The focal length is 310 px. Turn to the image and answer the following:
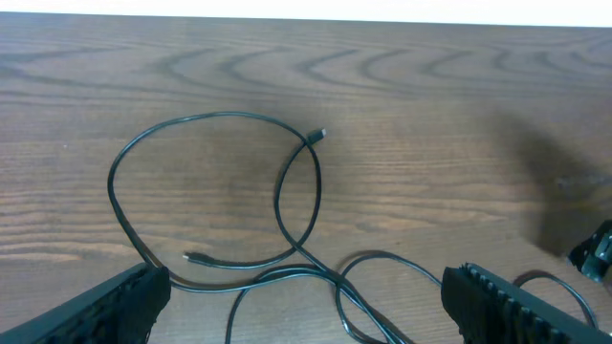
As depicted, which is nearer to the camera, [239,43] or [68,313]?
[68,313]

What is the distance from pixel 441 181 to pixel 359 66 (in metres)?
0.208

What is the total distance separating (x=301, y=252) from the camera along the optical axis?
13.82 inches

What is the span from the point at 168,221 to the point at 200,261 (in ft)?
0.193

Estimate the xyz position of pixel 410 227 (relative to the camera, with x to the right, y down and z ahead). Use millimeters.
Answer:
(126, 68, 382)

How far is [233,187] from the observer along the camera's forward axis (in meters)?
0.371

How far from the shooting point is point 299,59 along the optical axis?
46.1 centimetres

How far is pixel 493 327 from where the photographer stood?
2.76 inches

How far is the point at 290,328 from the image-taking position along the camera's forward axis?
12.64 inches

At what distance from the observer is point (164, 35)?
1.458ft

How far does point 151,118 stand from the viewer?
391 millimetres

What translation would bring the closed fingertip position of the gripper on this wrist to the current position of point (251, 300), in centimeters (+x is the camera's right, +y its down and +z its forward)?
(-5.9, 10.1, 23.1)

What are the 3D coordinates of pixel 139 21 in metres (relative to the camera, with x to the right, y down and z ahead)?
(-0.246, -0.220, 0.448)

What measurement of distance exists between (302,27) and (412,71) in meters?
0.185

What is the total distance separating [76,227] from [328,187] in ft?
0.926

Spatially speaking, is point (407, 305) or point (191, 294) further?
point (407, 305)

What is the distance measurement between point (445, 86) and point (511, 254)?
0.848 ft

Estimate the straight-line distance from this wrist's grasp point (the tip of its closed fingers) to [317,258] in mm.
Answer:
266

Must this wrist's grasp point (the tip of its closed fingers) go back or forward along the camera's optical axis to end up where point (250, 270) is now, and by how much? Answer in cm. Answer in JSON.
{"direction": "forward", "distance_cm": 24.3}

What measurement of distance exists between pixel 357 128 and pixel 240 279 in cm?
24.3

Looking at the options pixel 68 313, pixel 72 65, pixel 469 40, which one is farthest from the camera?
pixel 469 40

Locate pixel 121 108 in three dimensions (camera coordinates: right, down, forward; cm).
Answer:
(-23.6, -8.1, 39.1)

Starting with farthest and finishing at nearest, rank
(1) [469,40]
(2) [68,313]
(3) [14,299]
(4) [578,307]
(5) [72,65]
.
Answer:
(1) [469,40] → (5) [72,65] → (4) [578,307] → (3) [14,299] → (2) [68,313]

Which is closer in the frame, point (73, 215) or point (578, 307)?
point (73, 215)

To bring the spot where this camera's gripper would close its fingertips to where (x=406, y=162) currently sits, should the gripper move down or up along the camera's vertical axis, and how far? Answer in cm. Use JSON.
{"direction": "up", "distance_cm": 4.7}

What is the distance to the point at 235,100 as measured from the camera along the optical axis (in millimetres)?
418

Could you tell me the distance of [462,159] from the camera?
1.419 ft
